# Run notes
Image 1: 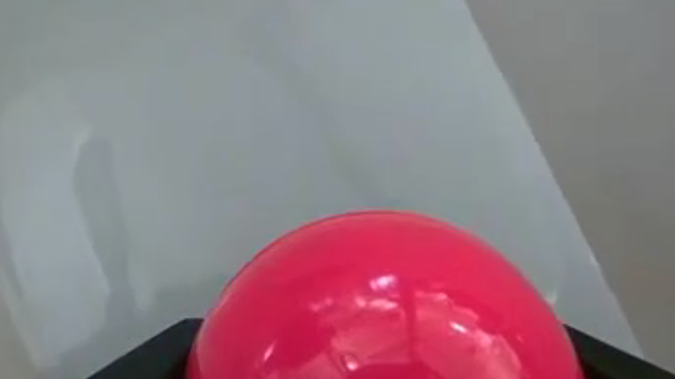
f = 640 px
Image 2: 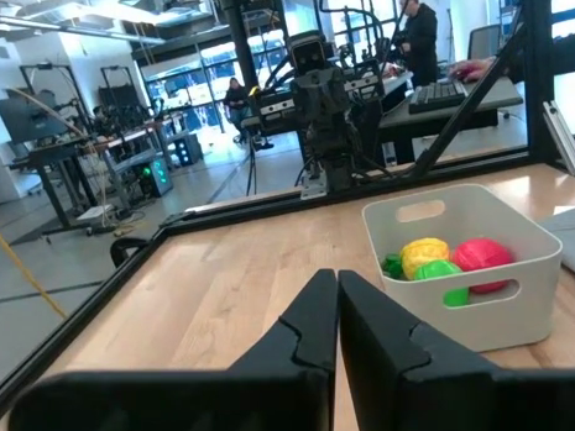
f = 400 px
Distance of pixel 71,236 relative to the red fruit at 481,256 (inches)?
~182.7 inches

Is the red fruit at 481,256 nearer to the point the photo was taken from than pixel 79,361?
yes

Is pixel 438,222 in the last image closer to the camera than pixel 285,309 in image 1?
no

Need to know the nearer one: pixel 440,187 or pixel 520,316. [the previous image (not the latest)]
pixel 520,316

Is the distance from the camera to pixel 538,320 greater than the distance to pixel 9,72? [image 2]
no

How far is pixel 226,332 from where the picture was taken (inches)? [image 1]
~3.1 inches

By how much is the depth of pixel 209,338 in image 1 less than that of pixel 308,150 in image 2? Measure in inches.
26.5 inches

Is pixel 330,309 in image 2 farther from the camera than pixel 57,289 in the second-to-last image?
no

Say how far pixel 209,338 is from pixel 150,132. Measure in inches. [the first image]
~2.7 inches

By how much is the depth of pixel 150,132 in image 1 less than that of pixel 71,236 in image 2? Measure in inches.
163.8 inches

